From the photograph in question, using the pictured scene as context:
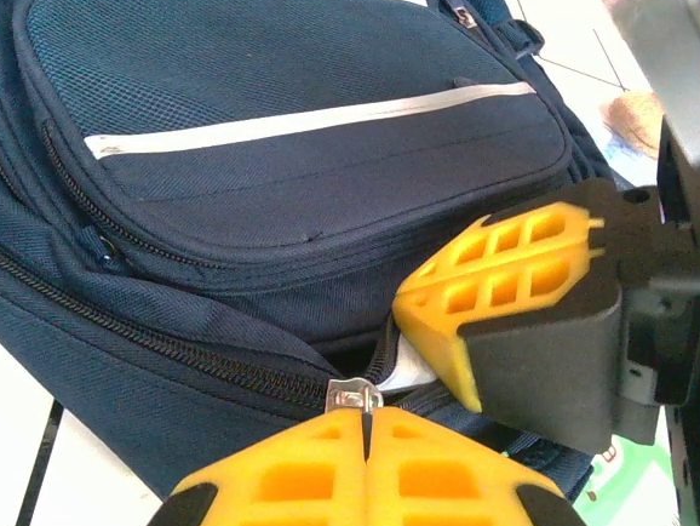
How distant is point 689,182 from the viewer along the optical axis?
111 mm

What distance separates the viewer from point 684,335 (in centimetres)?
10.0

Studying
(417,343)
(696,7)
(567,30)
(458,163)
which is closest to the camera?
(696,7)

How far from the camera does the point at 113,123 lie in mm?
153

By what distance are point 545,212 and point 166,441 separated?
0.126 metres

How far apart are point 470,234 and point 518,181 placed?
2.64 inches

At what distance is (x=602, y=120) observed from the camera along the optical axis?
0.399 metres

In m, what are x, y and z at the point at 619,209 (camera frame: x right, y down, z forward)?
(0.068, -0.014, 0.119)

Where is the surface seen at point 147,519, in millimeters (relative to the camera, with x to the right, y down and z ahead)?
(-66, 84, 158)

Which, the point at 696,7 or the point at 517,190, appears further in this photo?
the point at 517,190

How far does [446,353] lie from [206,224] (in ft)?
0.254

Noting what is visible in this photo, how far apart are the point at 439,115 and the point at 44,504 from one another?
0.661 ft

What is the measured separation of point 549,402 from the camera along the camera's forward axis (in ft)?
0.397

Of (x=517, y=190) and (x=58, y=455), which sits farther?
(x=517, y=190)

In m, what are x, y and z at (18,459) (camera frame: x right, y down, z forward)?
(-0.106, 0.063, 0.155)

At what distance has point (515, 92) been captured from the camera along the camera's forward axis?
0.236 metres

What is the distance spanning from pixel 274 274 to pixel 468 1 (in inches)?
11.07

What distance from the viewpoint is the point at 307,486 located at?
0.074 meters

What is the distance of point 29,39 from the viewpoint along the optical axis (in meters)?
0.159

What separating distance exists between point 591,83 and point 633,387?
16.18 inches

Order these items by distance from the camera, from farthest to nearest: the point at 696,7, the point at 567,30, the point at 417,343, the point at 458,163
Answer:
the point at 567,30 > the point at 458,163 > the point at 417,343 > the point at 696,7

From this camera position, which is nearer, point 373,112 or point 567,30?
point 373,112

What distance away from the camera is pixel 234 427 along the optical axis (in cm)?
13.2
